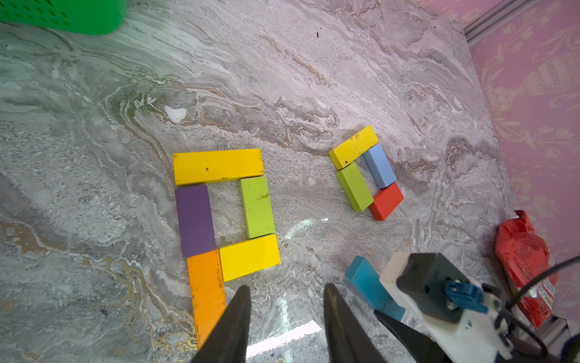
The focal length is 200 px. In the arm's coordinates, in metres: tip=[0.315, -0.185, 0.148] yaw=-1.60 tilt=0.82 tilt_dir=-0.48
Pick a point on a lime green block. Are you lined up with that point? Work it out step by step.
Lime green block: pixel (258, 217)
Spot straight below the gripper: (237, 262)
Offset right in the picture ≈ 0.021 m
Offset up in the picture ≈ 0.042 m
Picture right, in the arm's axes = (cos(yaw), sin(yaw)) = (cos(-1.60), sin(-1.60)) = (-0.029, -1.000)
Picture up, in the arm's axes = (-sin(yaw), cos(yaw)) = (1.000, -0.029)
Move = offset right * picture right + offset up * picture up = 0.021 * (-0.029, -1.000) + 0.042 * (1.000, -0.029) = (0.041, -0.022) m
New position = tip + move = (0.315, -0.185) + (0.041, -0.022) = (0.356, -0.207) m
Distance to move = sqrt(0.041^2 + (-0.022)^2) = 0.047 m
Lined up (within 0.02 m)? 0.047 >= 0.02, so no
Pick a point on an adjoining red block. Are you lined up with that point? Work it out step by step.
Adjoining red block: pixel (389, 197)
Spot straight below the gripper: (237, 262)
Offset right in the picture ≈ 0.224 m
Offset up in the picture ≈ 0.074 m
Picture right, in the arm's axes = (cos(yaw), sin(yaw)) = (cos(-1.60), sin(-1.60)) = (-0.029, -1.000)
Picture up, in the arm's axes = (-sin(yaw), cos(yaw)) = (1.000, -0.029)
Move = offset right * picture right + offset up * picture up = 0.224 * (-0.029, -1.000) + 0.074 * (1.000, -0.029) = (0.068, -0.226) m
New position = tip + move = (0.315, -0.185) + (0.068, -0.226) = (0.383, -0.411) m
Distance to move = sqrt(0.068^2 + (-0.226)^2) = 0.236 m
Lined up (within 0.02 m)? 0.236 >= 0.02, so no
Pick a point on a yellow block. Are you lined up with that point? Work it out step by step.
Yellow block: pixel (208, 167)
Spot straight below the gripper: (237, 262)
Offset right in the picture ≈ -0.034 m
Offset up in the picture ≈ 0.088 m
Picture right, in the arm's axes = (cos(yaw), sin(yaw)) = (cos(-1.60), sin(-1.60)) = (-0.029, -1.000)
Picture up, in the arm's axes = (-sin(yaw), cos(yaw)) = (1.000, -0.029)
Move = offset right * picture right + offset up * picture up = -0.034 * (-0.029, -1.000) + 0.088 * (1.000, -0.029) = (0.089, 0.031) m
New position = tip + move = (0.315, -0.185) + (0.089, 0.031) = (0.404, -0.154) m
Distance to move = sqrt(0.089^2 + 0.031^2) = 0.094 m
Lined up (within 0.02 m)? 0.094 >= 0.02, so no
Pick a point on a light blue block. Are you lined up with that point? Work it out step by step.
Light blue block: pixel (377, 161)
Spot straight below the gripper: (237, 262)
Offset right in the picture ≈ 0.205 m
Offset up in the picture ≈ 0.123 m
Picture right, in the arm's axes = (cos(yaw), sin(yaw)) = (cos(-1.60), sin(-1.60)) = (-0.029, -1.000)
Picture up, in the arm's axes = (-sin(yaw), cos(yaw)) = (1.000, -0.029)
Move = offset right * picture right + offset up * picture up = 0.205 * (-0.029, -1.000) + 0.123 * (1.000, -0.029) = (0.117, -0.209) m
New position = tip + move = (0.315, -0.185) + (0.117, -0.209) = (0.432, -0.394) m
Distance to move = sqrt(0.117^2 + (-0.209)^2) = 0.240 m
Lined up (within 0.02 m)? 0.240 >= 0.02, so no
